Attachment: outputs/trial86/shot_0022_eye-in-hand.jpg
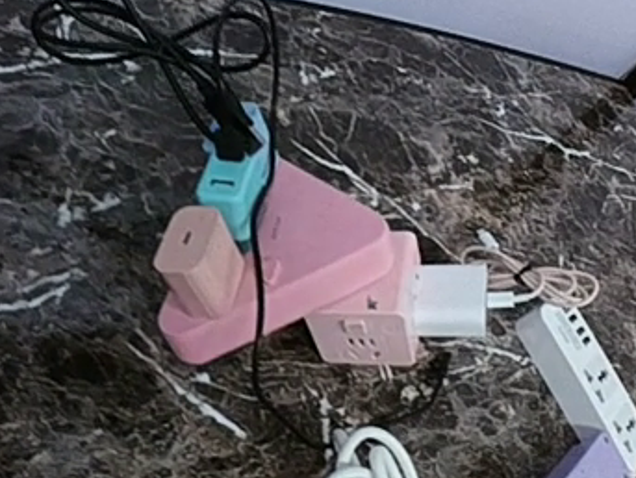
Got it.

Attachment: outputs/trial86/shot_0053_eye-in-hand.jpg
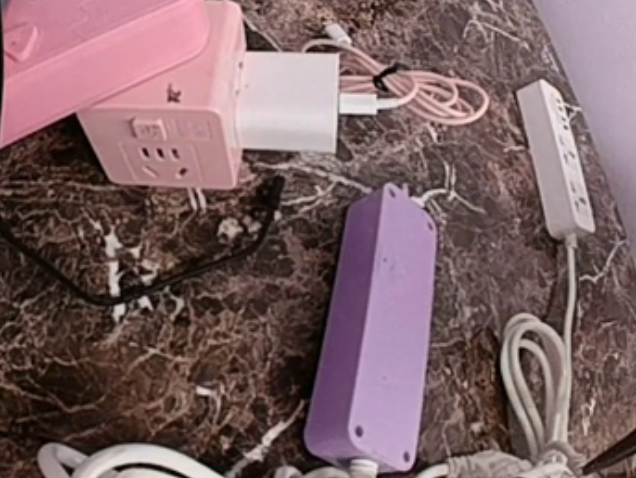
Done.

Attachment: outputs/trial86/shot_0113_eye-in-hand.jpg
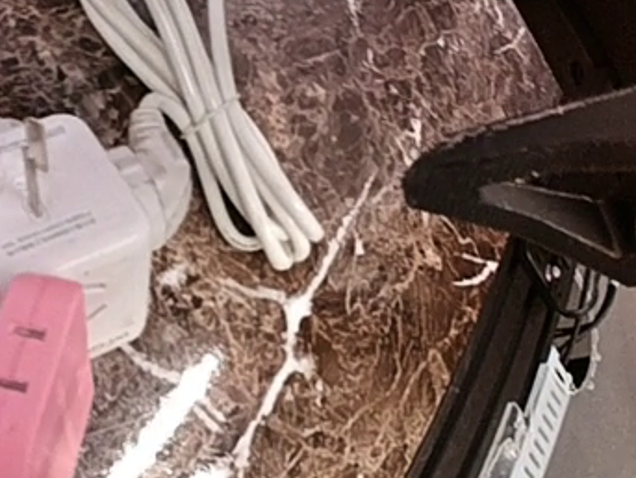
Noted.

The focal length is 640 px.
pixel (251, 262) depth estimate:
28.8 centimeters
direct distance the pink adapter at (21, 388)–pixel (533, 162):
11.2 centimeters
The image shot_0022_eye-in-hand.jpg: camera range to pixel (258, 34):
53.2 centimeters
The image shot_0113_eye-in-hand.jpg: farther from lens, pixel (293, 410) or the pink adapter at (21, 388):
pixel (293, 410)
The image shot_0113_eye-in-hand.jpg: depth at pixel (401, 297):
35.3 centimeters
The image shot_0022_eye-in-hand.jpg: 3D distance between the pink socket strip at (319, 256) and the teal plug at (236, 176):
6.1 centimeters
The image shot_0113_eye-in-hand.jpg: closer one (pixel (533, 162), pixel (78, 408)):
pixel (533, 162)
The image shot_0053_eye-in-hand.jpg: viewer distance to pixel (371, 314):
31.4 centimeters
